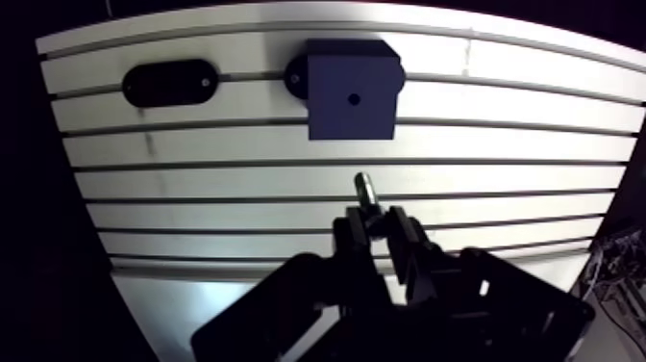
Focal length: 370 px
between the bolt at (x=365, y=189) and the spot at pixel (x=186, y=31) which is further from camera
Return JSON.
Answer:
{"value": "spot at pixel (x=186, y=31)"}
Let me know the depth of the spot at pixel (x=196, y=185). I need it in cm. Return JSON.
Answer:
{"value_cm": 42.2}
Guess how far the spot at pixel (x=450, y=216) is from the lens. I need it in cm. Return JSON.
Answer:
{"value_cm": 45.7}
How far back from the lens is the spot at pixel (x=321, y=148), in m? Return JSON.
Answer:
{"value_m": 0.399}
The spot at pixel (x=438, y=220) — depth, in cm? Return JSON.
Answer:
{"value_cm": 46.1}
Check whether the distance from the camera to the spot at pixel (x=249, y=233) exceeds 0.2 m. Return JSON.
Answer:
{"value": true}
